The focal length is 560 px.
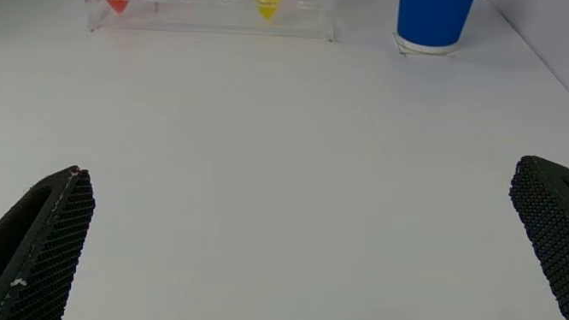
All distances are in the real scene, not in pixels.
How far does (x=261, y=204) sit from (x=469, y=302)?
12.9 centimetres

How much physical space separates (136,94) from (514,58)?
34.9 centimetres

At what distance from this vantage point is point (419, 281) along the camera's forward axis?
291mm

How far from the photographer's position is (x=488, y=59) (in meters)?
0.534

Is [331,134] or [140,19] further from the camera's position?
[140,19]

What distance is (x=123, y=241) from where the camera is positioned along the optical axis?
0.300 metres

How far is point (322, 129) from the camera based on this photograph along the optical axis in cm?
41.0

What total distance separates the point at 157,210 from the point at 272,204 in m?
0.068

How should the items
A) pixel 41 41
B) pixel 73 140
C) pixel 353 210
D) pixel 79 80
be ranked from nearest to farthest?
pixel 353 210 < pixel 73 140 < pixel 79 80 < pixel 41 41

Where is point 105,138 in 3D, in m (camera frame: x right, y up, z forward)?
(-0.125, 0.015, 0.383)

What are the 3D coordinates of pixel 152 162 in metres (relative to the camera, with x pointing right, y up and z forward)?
(-0.087, -0.002, 0.364)

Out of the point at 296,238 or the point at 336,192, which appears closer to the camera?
the point at 296,238

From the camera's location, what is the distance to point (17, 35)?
51.6cm

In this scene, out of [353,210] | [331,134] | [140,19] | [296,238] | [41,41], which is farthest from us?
[140,19]

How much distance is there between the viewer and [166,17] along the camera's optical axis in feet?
1.803

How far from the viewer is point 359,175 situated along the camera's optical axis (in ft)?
1.201

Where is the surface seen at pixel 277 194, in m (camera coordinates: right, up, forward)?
(-0.005, -0.022, 0.343)

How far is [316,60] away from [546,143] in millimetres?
202

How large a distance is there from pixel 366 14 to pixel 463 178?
29.1 centimetres

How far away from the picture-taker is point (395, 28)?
581 millimetres

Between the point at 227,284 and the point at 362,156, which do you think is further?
the point at 362,156

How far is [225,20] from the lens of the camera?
21.71 inches

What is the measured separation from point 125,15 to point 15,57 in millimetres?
114
